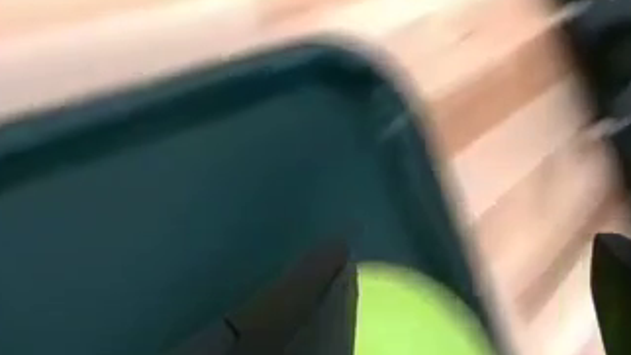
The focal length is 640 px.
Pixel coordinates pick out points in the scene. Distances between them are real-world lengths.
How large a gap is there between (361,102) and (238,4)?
0.08m

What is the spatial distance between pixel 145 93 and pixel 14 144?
0.05 m

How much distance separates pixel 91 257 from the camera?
0.802 feet

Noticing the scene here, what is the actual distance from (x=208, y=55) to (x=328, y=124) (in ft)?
0.23

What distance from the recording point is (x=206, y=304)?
0.27m

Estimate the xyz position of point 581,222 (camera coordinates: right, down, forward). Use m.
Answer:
(0.216, 0.037, 0.492)

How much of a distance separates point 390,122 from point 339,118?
3.1 cm

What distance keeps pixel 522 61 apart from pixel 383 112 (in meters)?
0.18

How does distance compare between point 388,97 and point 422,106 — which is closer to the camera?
point 388,97

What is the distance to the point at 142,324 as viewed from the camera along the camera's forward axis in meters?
0.25

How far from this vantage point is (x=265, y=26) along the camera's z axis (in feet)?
1.04

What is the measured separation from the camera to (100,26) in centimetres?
26.3

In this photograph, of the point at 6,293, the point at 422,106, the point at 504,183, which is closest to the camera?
the point at 6,293

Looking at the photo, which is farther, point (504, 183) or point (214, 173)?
point (504, 183)

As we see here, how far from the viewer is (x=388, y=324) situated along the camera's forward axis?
0.32m

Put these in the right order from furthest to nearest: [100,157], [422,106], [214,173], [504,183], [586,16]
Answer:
[586,16], [504,183], [422,106], [214,173], [100,157]

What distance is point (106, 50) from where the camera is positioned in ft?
0.86

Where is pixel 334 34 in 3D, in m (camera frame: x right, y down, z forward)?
(0.011, -0.078, 0.347)

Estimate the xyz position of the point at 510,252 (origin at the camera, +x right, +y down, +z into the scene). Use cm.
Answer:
(13.3, 5.1, 42.1)

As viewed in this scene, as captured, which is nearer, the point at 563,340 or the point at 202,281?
the point at 202,281

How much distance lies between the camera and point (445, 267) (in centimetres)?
36.0

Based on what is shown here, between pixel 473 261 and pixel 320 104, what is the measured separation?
128 millimetres

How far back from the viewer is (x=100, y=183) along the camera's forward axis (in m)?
0.25
